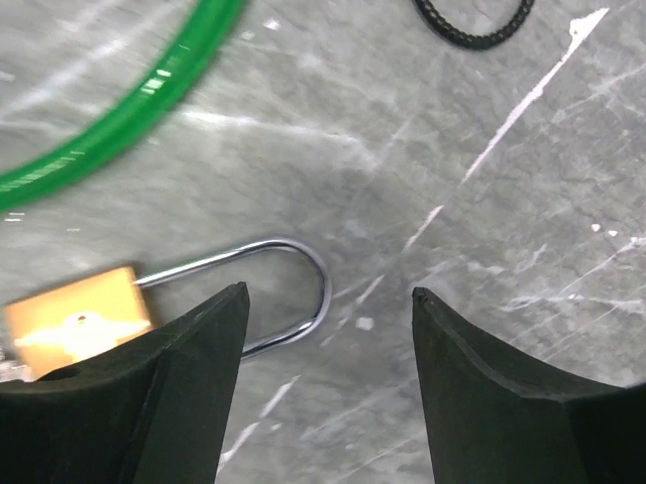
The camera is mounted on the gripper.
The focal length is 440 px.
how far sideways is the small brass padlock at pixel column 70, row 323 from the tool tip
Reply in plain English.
For the small brass padlock at pixel column 70, row 323: 0.093 metres to the left.

